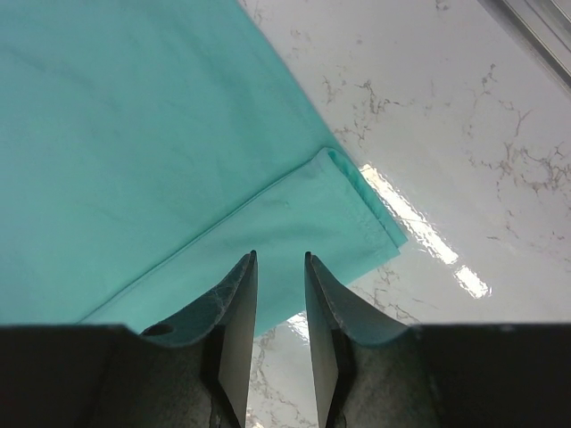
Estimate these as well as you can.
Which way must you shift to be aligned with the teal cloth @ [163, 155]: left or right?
left

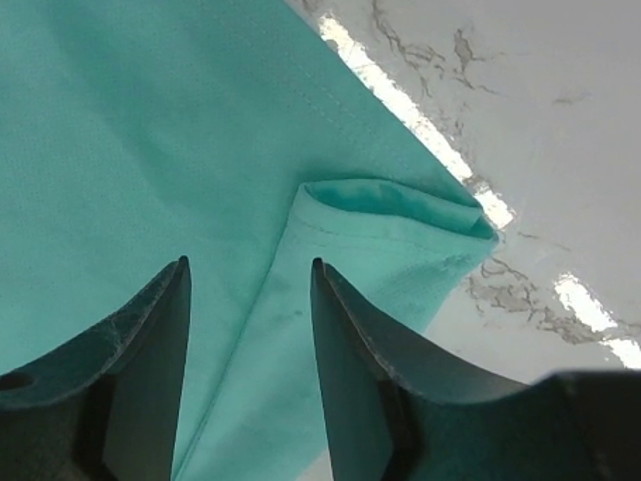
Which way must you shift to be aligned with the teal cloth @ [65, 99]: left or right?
left

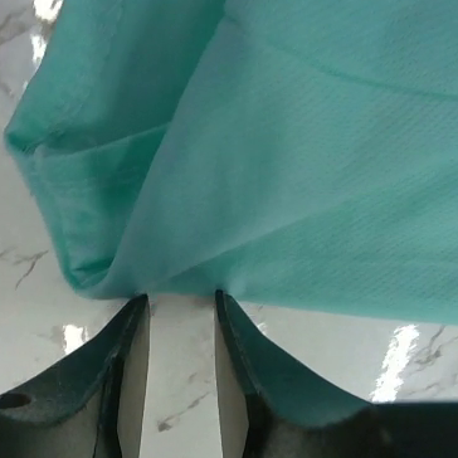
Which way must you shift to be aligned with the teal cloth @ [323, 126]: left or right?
right

